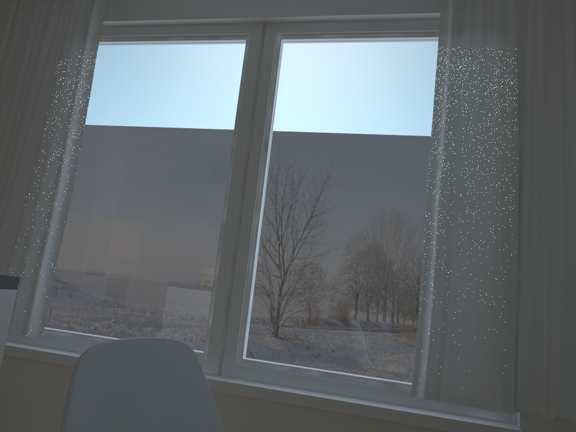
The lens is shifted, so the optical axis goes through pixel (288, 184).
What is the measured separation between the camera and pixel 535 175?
2.21 meters

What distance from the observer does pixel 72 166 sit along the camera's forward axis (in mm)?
2824

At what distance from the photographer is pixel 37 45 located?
3036mm

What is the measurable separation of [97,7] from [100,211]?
4.05 ft

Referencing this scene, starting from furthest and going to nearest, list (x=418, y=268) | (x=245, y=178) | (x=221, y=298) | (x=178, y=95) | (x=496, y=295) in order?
(x=178, y=95)
(x=245, y=178)
(x=221, y=298)
(x=418, y=268)
(x=496, y=295)

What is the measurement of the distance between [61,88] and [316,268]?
180 cm

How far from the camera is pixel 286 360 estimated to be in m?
2.44

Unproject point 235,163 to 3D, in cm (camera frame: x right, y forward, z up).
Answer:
(-28, 269, 11)

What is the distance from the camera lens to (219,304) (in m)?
2.55

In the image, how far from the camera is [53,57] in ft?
9.75

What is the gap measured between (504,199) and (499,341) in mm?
603

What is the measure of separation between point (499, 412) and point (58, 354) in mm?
2142

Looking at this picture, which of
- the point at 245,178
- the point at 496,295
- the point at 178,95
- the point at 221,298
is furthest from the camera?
the point at 178,95

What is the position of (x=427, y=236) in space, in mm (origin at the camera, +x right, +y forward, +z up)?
(644, 2302, -240)

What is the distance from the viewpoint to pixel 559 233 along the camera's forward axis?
83.1 inches

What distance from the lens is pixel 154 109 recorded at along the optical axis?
2924 millimetres

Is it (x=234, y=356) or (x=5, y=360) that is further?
(x=5, y=360)

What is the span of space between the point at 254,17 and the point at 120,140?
1057 millimetres

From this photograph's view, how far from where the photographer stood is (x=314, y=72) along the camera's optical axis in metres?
2.74

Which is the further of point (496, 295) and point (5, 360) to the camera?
point (5, 360)

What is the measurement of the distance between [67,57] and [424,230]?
2.25 metres

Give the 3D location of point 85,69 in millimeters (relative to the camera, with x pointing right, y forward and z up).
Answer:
(-1190, 2930, 677)

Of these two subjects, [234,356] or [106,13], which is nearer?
[234,356]
